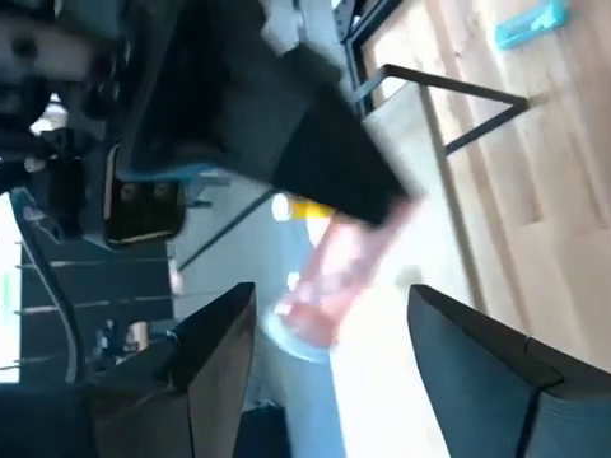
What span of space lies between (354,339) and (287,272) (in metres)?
2.231

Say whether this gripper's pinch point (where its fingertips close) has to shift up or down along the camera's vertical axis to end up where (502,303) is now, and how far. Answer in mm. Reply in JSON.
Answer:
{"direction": "down", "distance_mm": 57}

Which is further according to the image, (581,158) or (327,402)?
(327,402)

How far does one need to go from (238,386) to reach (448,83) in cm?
32.9

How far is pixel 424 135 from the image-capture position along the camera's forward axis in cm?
31.7

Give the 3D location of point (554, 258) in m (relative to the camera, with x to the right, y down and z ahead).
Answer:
(0.228, 0.027, 0.377)

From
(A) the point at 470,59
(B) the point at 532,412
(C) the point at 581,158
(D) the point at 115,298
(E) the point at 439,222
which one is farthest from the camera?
(D) the point at 115,298

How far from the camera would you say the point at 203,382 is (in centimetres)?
6.1

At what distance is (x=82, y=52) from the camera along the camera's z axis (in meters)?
0.115

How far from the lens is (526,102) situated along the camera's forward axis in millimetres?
397

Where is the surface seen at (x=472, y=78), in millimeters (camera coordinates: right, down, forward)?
(183, -165, 452)

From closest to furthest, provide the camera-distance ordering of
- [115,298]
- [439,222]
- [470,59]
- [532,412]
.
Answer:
[532,412] < [439,222] < [470,59] < [115,298]

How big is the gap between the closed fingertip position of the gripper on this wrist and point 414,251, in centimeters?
23.1

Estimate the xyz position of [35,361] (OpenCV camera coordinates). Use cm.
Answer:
(-198.8, 97.7, 297.3)

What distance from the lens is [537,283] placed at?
0.391m

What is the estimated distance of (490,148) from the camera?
433mm

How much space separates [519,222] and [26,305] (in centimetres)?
364.6

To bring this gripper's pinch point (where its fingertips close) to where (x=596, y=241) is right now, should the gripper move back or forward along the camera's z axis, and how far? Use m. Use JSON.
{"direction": "forward", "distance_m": 0.237}

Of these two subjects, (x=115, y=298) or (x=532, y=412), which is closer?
(x=532, y=412)

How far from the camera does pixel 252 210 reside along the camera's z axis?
3115 millimetres

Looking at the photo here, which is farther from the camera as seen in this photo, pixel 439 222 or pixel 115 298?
pixel 115 298

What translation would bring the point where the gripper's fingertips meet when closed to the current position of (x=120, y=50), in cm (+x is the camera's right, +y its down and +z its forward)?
(-6.3, -7.2, 1.0)

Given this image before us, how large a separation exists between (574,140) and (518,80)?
8.6 centimetres

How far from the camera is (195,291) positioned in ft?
14.727

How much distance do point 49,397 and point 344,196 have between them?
0.292ft

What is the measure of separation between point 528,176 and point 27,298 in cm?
368.8

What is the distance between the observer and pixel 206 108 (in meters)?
0.118
